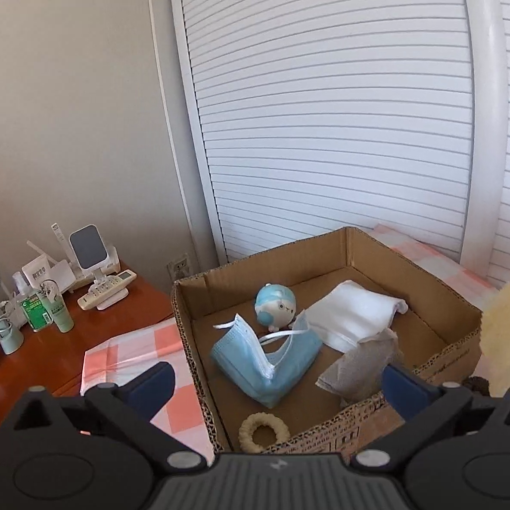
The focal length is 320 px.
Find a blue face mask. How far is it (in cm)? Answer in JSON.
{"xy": [266, 377], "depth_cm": 24.7}
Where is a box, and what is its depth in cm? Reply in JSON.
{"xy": [438, 329], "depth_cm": 31.0}
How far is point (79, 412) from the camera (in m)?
0.075
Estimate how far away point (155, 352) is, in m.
0.370
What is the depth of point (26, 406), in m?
0.064
